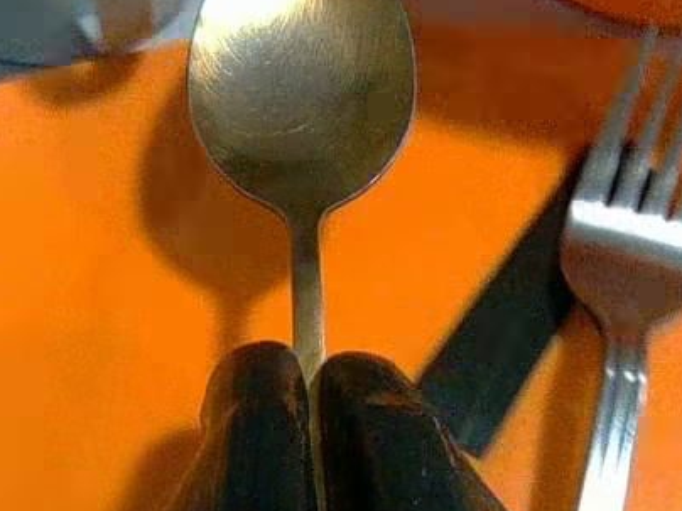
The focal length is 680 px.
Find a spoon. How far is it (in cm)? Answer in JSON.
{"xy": [303, 86], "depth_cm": 12.2}
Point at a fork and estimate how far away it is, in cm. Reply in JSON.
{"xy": [633, 242], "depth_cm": 12.4}
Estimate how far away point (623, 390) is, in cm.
11.6
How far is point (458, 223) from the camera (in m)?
0.135
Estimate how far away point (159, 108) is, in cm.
14.7
